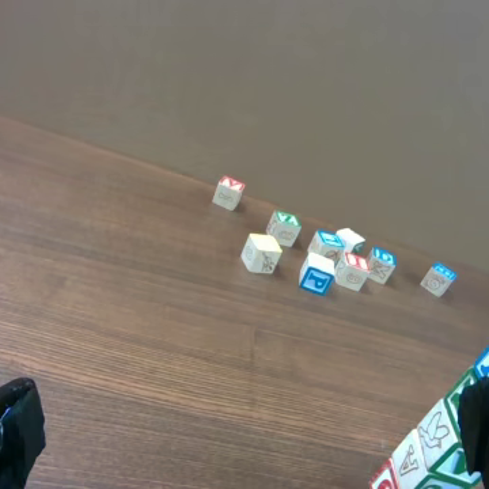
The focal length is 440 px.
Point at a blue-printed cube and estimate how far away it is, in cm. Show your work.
Pixel: (317, 270)
Edges: (311, 291), (323, 257)
Size in pixels = sqrt((323 - 311)**2 + (291 - 257)**2) = 36 px
Actual size ~ 4.0 cm
Distance = focal length * actual size / size in pixels = 440 * 4.0 / 36 = 48.9 cm
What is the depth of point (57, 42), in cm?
53.4
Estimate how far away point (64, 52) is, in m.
0.54
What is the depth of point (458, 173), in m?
0.63
